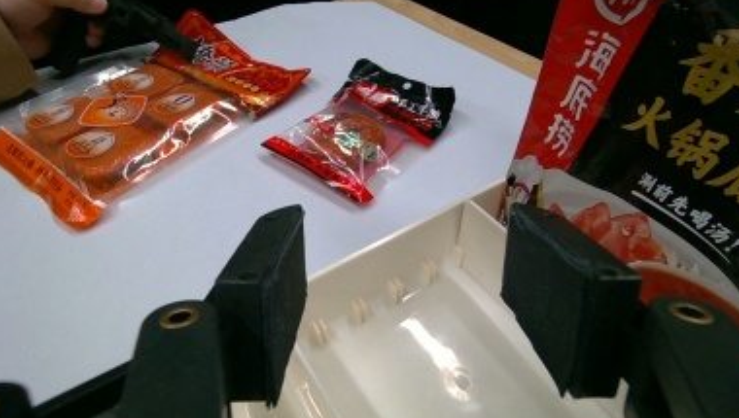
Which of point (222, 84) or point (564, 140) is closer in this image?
point (564, 140)

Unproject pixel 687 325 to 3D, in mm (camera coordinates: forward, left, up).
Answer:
(61, -46, -17)

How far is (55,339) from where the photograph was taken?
0.806ft

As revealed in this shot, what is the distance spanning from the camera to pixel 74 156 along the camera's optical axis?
331 millimetres

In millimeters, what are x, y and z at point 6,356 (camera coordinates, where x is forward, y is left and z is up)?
(239, 206, -84)

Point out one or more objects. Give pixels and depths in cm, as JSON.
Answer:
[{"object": "cream plastic tray", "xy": [415, 352], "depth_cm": 23.3}, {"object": "tall dark soup-base bag", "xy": [697, 119], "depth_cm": 15.0}]

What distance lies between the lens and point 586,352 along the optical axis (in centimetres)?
7.1

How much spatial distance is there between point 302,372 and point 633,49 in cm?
20.8

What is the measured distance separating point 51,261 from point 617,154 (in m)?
0.34

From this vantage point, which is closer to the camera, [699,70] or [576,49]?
[699,70]

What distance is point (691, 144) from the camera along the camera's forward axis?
152mm

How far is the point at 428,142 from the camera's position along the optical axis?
36.0cm

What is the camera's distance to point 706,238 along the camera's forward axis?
5.93 inches

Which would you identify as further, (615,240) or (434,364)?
(434,364)

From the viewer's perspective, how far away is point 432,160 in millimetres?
353

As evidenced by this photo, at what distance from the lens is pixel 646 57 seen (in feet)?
0.53

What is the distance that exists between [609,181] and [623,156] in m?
0.01

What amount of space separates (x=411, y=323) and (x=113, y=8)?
16.29 inches
